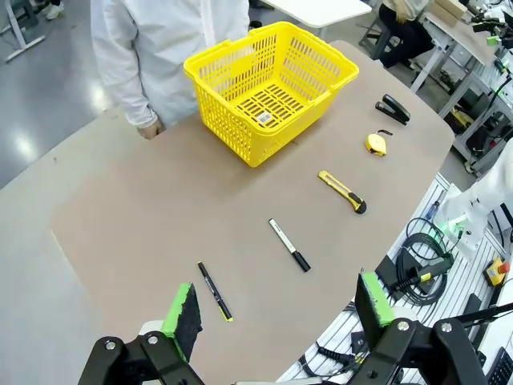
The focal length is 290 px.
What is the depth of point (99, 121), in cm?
173.7
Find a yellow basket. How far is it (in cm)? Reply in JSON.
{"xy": [268, 87], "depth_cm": 80.7}
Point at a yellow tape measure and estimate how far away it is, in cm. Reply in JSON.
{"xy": [377, 143], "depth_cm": 76.4}
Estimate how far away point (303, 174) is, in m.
0.703
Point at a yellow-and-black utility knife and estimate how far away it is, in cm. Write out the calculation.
Location: (342, 191)
Endpoints: (322, 171), (365, 211)
Apparent size = sqrt((365 - 322)^2 + (211 - 171)^2) = 59 px
Physical size: about 14.6 cm
Depth = focal length * physical size / apparent size = 290 * 14.6 / 59 = 71.8 cm
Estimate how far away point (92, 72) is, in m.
1.935
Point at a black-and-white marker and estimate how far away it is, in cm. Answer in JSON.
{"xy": [290, 245], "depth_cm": 61.4}
